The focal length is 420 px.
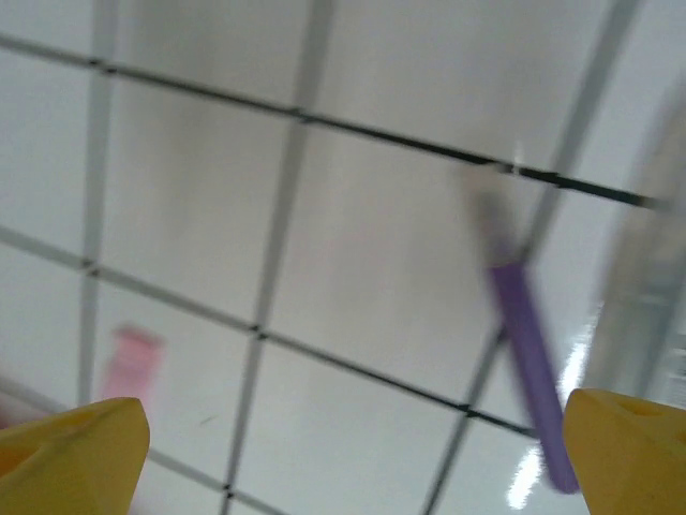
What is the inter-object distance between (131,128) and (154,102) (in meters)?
0.018

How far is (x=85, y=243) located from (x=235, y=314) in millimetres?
92

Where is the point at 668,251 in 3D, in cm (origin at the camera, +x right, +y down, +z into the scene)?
(11.3, -0.4, 14.5)

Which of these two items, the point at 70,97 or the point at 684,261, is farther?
the point at 70,97

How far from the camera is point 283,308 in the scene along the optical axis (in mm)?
195

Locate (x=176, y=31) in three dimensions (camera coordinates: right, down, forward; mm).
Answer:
(-71, -98, 179)

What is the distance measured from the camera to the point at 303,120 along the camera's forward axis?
172 mm

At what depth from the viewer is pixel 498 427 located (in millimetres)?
178

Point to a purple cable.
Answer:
(525, 334)

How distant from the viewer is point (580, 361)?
162mm

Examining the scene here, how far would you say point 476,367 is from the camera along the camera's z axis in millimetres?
174

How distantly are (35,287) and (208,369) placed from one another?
0.379 ft

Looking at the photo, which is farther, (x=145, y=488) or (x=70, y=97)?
(x=145, y=488)

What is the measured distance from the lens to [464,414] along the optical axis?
7.12 inches

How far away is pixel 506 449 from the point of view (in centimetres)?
17.9

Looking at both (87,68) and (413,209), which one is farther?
(87,68)

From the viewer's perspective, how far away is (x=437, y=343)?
177 mm

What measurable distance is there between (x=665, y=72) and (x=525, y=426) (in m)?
0.138
